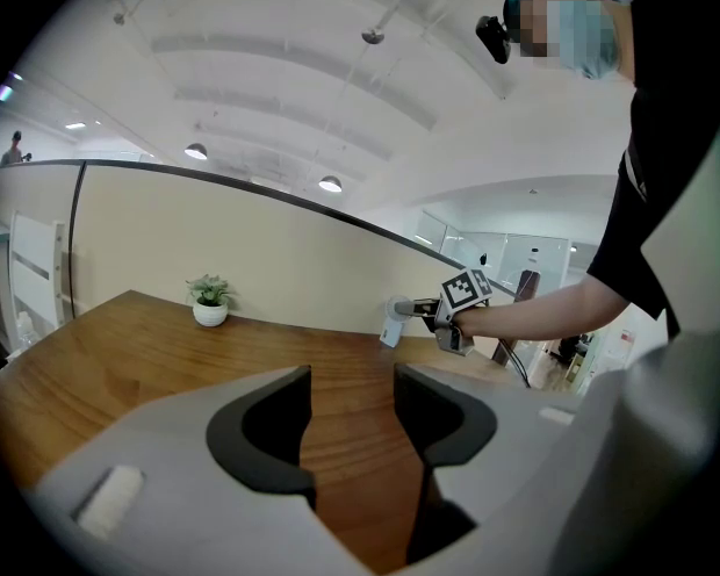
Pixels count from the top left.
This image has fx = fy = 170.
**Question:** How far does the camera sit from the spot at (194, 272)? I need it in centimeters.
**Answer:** I'd say 27.0 cm.

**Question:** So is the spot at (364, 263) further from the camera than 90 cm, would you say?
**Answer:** no

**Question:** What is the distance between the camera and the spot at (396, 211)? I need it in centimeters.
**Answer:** I'd estimate 363.1 cm.

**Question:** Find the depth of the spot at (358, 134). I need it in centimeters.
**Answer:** It's roughly 294.0 cm from the lens.

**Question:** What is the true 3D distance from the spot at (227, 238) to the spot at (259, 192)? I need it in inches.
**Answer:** Around 4.4 in, point to point.

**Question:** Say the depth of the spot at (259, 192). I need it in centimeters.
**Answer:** The camera is 28.5 cm from the spot at (259, 192).

